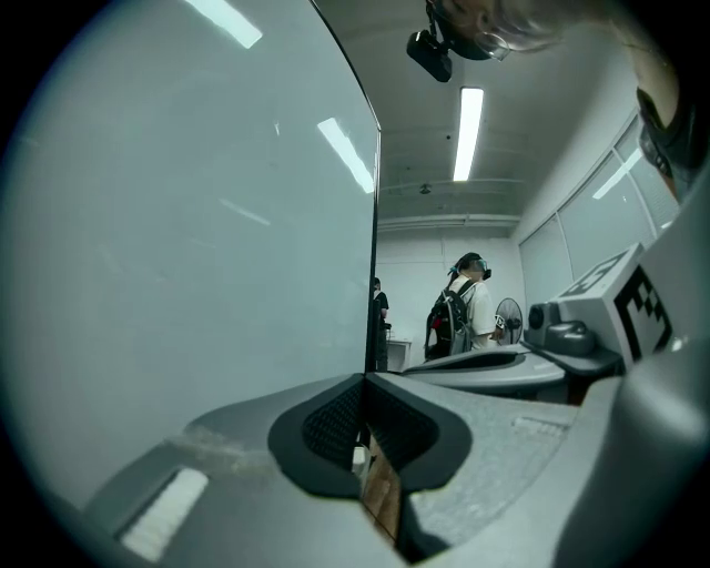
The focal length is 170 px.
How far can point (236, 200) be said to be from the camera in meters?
0.14

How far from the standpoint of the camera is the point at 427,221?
3.11 m

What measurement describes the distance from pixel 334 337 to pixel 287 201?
0.23m

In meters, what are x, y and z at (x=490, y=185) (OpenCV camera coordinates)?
(2.390, -1.791, 2.265)

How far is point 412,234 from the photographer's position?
11.178 ft

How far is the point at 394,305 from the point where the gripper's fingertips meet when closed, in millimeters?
3077

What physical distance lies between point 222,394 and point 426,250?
3505mm

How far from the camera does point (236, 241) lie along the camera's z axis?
0.476ft

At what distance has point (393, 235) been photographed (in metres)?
3.56

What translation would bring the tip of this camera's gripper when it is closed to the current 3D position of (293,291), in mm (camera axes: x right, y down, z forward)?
(-93, -46, 104)

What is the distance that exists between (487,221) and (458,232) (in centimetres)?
61.4

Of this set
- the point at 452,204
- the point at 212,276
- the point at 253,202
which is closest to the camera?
the point at 212,276

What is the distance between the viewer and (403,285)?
3.14m

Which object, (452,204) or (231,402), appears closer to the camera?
(231,402)

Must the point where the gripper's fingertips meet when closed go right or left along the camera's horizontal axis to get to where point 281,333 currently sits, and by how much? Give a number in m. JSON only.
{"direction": "left", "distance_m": 0.103}

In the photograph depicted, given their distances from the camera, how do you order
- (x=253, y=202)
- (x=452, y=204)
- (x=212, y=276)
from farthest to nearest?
1. (x=452, y=204)
2. (x=253, y=202)
3. (x=212, y=276)

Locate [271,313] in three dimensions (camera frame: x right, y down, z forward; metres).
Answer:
(-0.101, 0.033, 0.183)

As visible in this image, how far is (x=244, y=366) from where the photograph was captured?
0.15 m

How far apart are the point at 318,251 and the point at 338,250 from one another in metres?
0.05

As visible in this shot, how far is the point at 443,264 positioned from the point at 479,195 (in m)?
1.55

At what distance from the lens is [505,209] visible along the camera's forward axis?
250.2 centimetres

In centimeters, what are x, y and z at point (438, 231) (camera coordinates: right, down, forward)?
(169.2, -113.1, 320.1)

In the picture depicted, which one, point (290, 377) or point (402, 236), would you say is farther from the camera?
point (402, 236)

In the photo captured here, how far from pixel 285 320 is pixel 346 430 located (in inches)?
6.01

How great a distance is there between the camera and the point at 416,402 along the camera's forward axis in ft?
0.21

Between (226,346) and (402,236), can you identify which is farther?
(402,236)

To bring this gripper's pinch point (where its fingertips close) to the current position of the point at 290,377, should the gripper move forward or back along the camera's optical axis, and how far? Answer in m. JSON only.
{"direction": "forward", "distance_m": 0.089}
